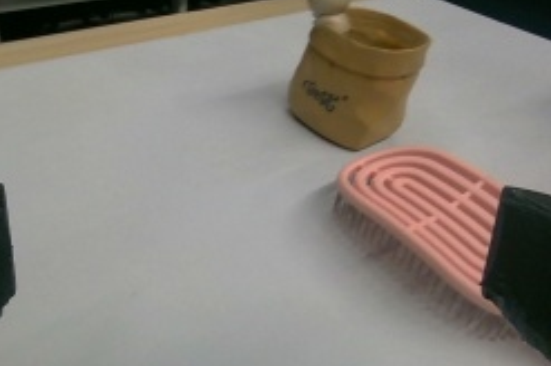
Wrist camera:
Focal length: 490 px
The tan pouch is at a depth of 30.7 centimetres.
The true width of the tan pouch is 7.6 centimetres.
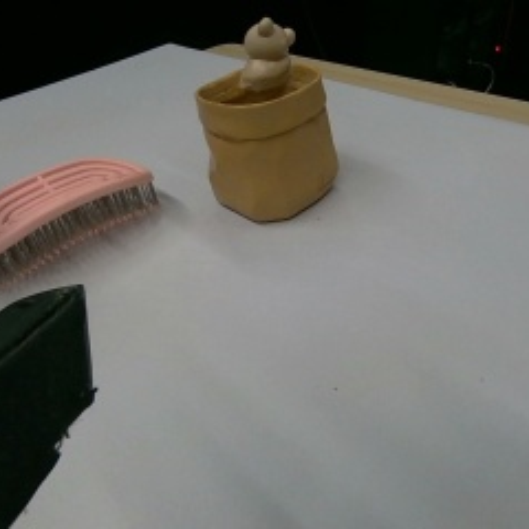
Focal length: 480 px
The tan bear-topped cup is at a depth of 26.2 centimetres.
The true width of the tan bear-topped cup is 7.1 centimetres.
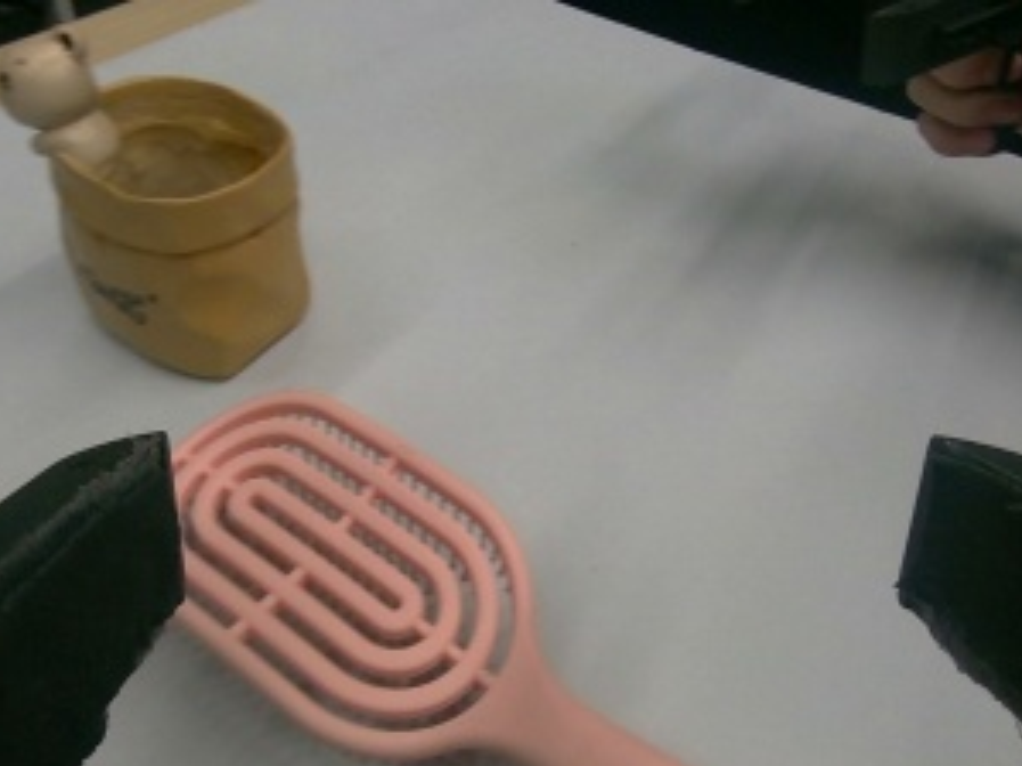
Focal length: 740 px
The handle is at a depth of 17.6 centimetres.
